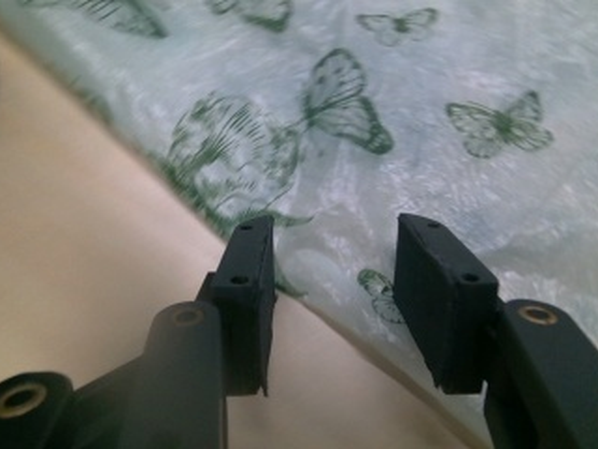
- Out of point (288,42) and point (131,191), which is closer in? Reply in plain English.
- When point (288,42) and point (131,191) are compared by distance to the camera, the closer is point (131,191).
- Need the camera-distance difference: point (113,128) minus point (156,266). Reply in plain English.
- Relative to point (156,266), point (113,128) is further back by 2.1 centimetres.
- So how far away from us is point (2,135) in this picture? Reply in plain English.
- Seen from the camera, point (2,135) lies at a depth of 14.4 centimetres.
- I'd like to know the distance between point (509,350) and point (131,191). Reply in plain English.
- The straight-line distance between point (509,350) and point (131,191) is 10.4 centimetres.
